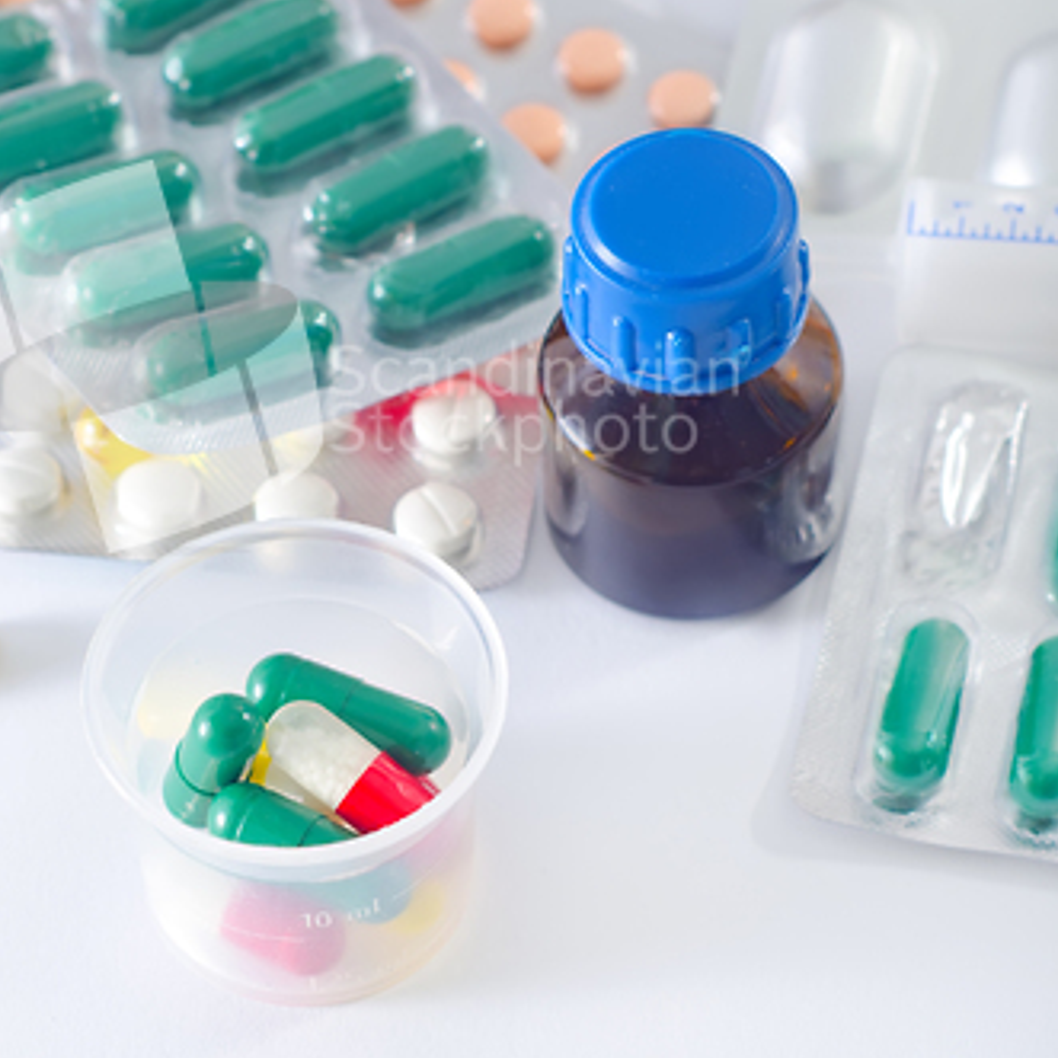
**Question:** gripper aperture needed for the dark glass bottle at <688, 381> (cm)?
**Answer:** 3.1 centimeters

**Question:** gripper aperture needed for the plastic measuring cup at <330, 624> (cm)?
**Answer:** 4.1 centimeters

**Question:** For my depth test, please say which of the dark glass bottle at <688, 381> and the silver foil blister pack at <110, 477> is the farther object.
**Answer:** The silver foil blister pack

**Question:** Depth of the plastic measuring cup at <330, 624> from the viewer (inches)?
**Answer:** 12.7 inches

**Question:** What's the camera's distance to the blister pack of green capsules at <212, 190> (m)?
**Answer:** 0.358 meters

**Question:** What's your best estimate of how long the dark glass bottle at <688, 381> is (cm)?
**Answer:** 4.9 centimeters

